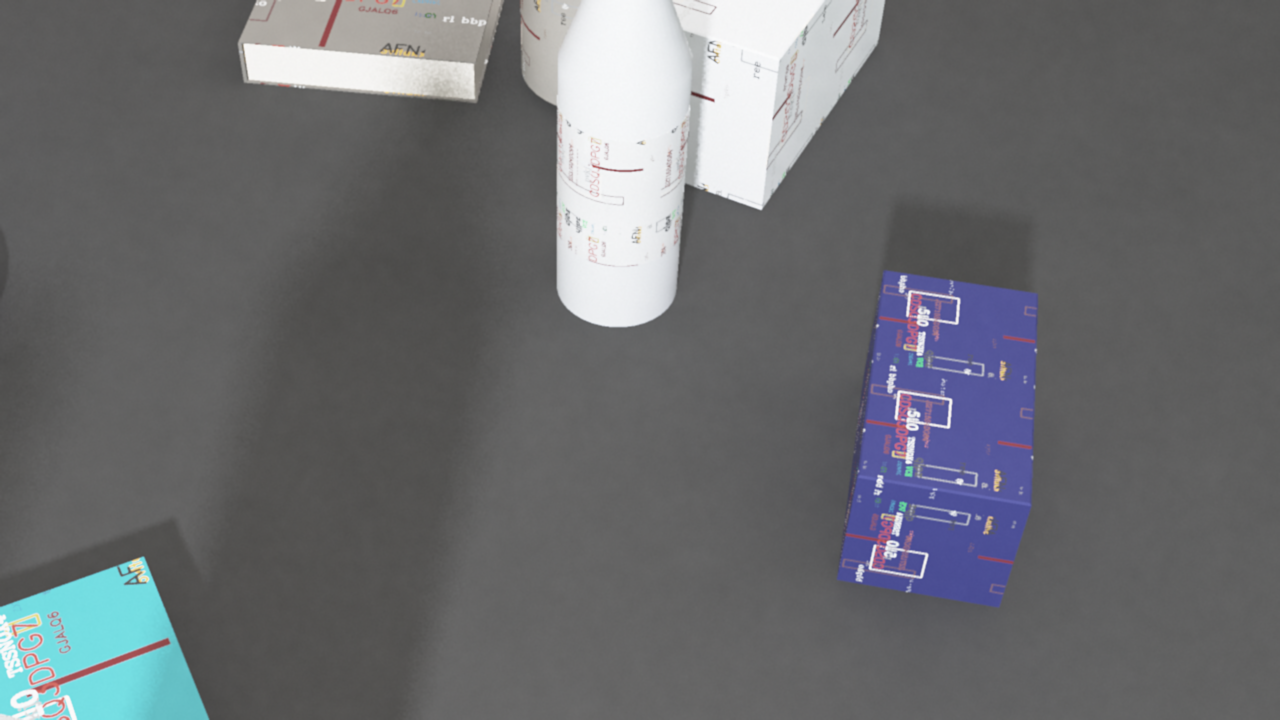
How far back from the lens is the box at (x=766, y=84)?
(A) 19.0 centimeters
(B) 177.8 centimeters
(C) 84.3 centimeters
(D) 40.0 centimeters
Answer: C
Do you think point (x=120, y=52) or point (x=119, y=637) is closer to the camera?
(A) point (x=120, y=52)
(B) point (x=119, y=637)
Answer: B
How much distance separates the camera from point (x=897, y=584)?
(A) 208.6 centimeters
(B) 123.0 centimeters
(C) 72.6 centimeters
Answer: C
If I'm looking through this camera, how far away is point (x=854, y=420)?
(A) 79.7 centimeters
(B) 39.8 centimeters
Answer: A
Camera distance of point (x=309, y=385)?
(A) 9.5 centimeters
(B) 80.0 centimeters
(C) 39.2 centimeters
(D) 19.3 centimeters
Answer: B
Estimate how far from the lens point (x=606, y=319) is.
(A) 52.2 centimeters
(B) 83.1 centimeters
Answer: B
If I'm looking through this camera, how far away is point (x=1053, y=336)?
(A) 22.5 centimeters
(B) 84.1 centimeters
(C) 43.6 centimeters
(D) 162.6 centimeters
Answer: B
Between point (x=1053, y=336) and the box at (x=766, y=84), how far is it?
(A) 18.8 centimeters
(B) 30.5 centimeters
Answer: A
